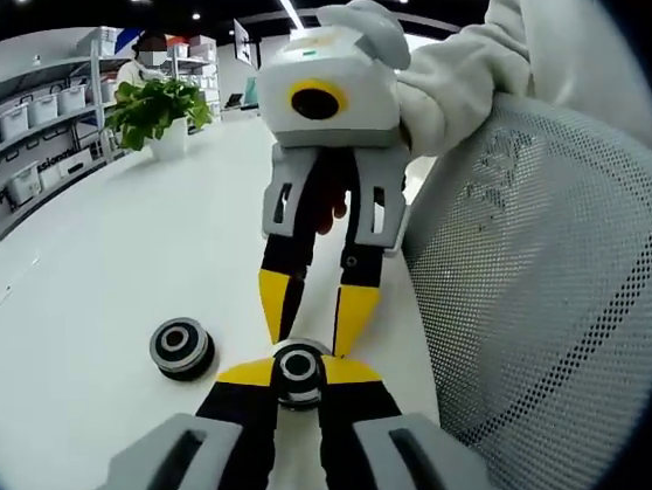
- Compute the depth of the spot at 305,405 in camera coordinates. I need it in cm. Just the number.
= 11.4
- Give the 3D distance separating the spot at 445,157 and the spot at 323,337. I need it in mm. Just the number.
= 223
